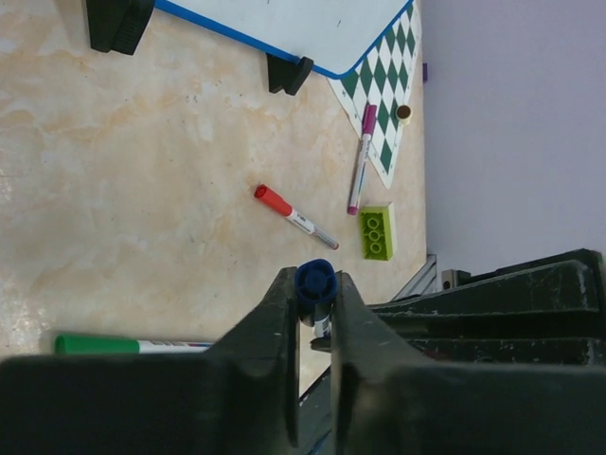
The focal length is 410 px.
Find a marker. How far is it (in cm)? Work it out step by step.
Location: (370, 111)
Edges: (352, 215), (371, 104)
Size in the image = sqrt((371 - 352)**2 + (215 - 104)**2) = 113 px
Real size ~ 13.9 cm
Distance from the camera = focal length * real size / size in the image = 410 * 13.9 / 113 = 50.4 cm
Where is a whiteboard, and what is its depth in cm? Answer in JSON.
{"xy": [326, 30], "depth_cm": 31.0}
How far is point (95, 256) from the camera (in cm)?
20.4
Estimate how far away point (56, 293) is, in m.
0.188
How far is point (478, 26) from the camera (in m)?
0.719
